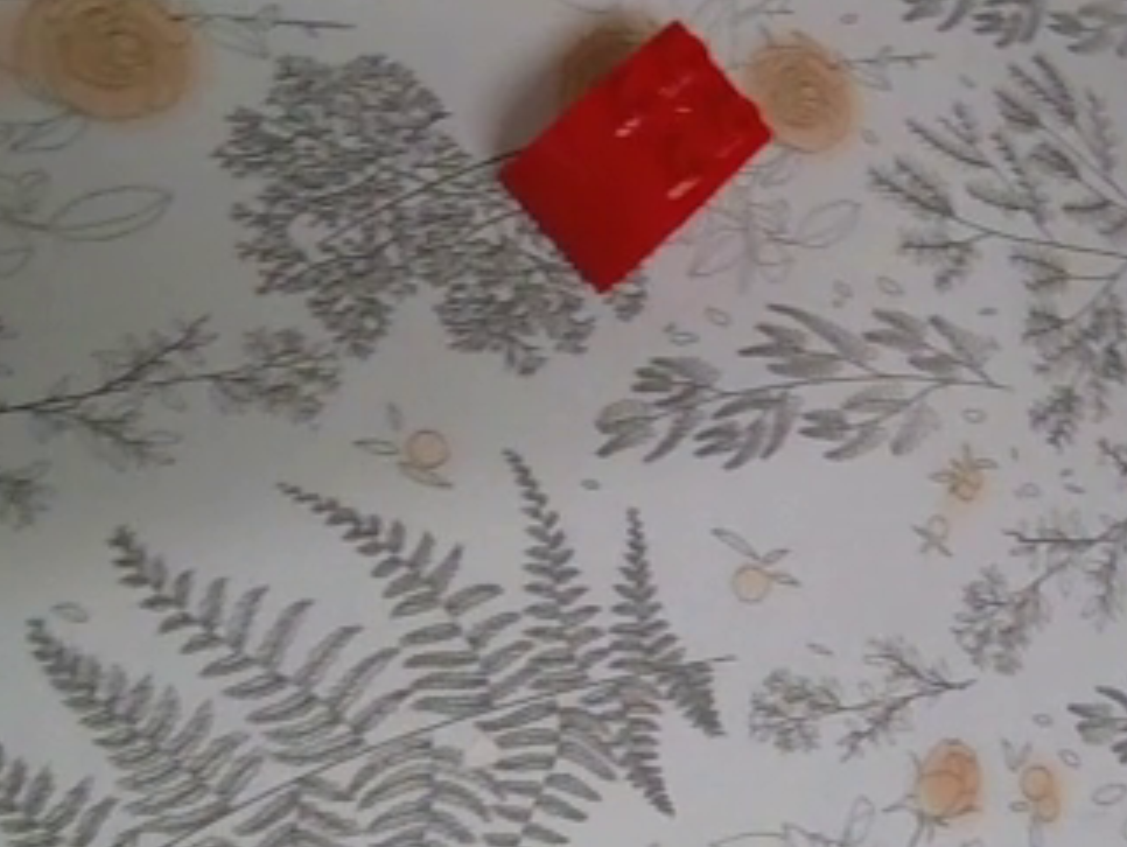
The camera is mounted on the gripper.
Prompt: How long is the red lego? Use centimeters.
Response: roughly 4.9 centimetres

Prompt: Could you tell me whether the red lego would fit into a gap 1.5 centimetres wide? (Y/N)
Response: N

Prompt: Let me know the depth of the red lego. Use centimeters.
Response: roughly 27.3 centimetres

